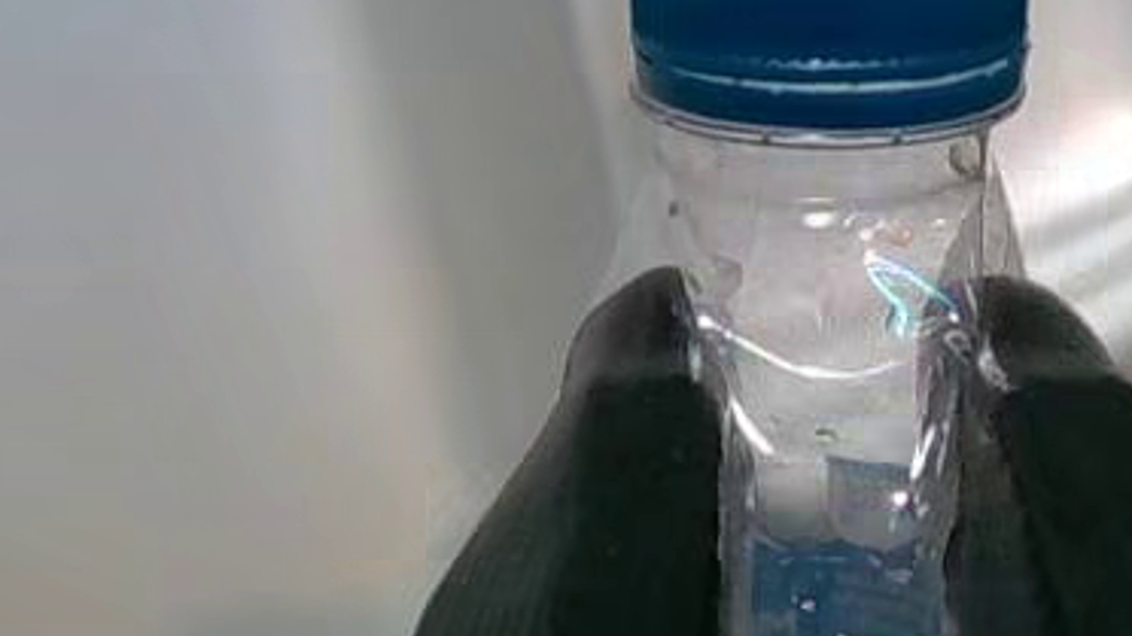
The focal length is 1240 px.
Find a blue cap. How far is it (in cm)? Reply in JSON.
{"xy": [829, 10], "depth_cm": 7.9}
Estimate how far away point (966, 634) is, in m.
0.079
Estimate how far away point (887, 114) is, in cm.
8.2
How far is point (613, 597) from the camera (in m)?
0.064
